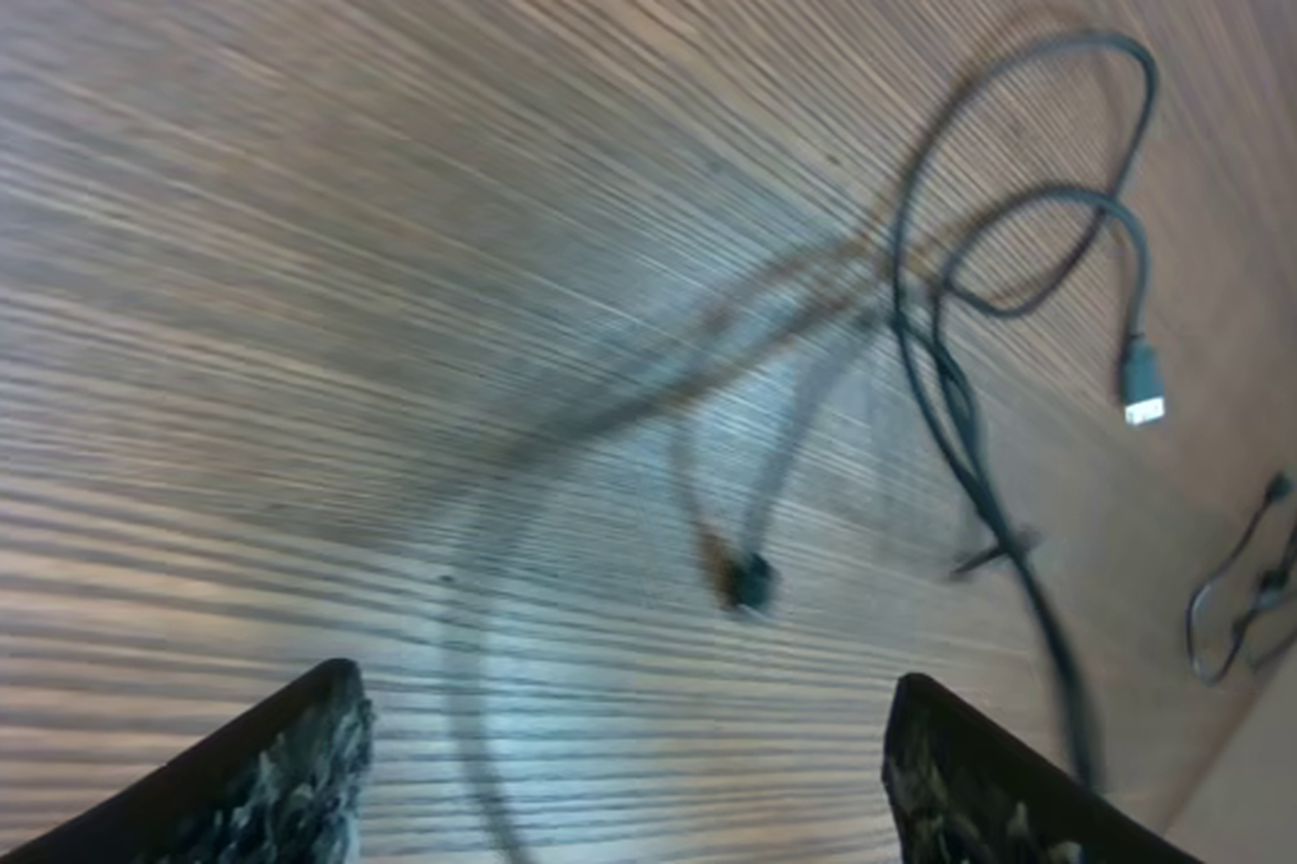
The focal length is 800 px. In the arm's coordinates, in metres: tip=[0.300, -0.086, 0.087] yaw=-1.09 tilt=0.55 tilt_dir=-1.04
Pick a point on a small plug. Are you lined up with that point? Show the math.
Small plug: at (1139, 361)
Where the gripper would land: (389, 409)
Error right in the picture ≈ 0.327 m
Error up in the picture ≈ -0.048 m, after correcting for the viewing angle (in raw pixels, the point is above the landing spot)
Picture right, in the arm's axes = (cos(yaw), sin(yaw)) = (cos(-1.09), sin(-1.09)) = (0.462, -0.887)
Picture up, in the arm's axes = (-sin(yaw), cos(yaw)) = (0.887, 0.462)
Move = error right × picture right + error up × picture up = 0.327 × (0.462, -0.887) + (-0.048) × (0.887, 0.462) = (0.108, -0.312) m
Goal = tip + move = (0.300, -0.086) + (0.108, -0.312) = (0.408, -0.398) m
Length of the move = √(0.108² + (-0.312)²) = 0.330 m
Lined up (within 0.02 m)? 0.330 ≥ 0.02, so no
